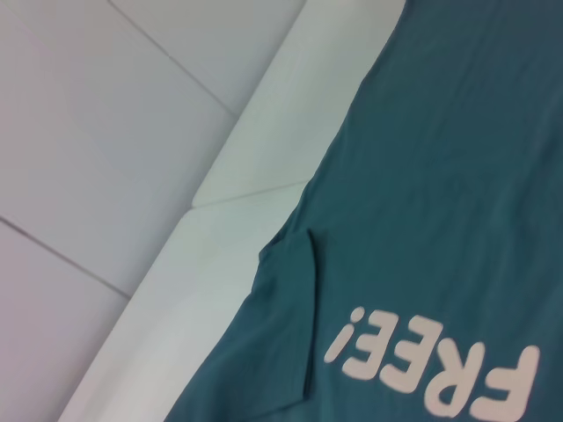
Do you think the spot at pixel x=111, y=180 or the spot at pixel x=272, y=396 is closer to the camera? The spot at pixel x=272, y=396
Need the closer of the spot at pixel x=510, y=275 and the spot at pixel x=115, y=325 to the camera. The spot at pixel x=510, y=275
what depth is the spot at pixel x=93, y=308 at 33.8 inches
